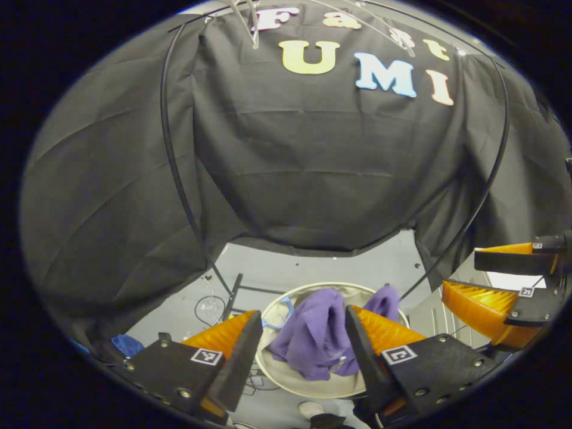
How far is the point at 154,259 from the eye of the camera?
2.678ft

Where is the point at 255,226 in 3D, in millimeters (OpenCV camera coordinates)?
(-197, 84, 1202)

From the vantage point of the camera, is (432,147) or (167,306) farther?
(167,306)

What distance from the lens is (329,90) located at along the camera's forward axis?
26.01 inches

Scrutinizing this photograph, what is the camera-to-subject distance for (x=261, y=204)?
107.7 centimetres

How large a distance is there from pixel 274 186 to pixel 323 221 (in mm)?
373

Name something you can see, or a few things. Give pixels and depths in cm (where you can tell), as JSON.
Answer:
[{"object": "purple clothes", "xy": [312, 336]}, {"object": "grey floor", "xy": [297, 268], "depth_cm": 128.1}, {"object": "laundry hamper", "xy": [273, 372]}]

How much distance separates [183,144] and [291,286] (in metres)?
1.159

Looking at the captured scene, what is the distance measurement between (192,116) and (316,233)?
1.060 meters

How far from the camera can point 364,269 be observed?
1256 mm

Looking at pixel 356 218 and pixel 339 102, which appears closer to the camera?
pixel 339 102

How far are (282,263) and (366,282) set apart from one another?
622mm

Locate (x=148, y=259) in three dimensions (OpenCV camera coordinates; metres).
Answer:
(-0.726, 0.263, 0.786)

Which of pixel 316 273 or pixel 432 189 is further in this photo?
pixel 316 273

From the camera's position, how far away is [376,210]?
3.235ft

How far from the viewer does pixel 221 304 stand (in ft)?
3.441

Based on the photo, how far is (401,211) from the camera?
0.973m

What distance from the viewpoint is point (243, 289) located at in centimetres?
115.3
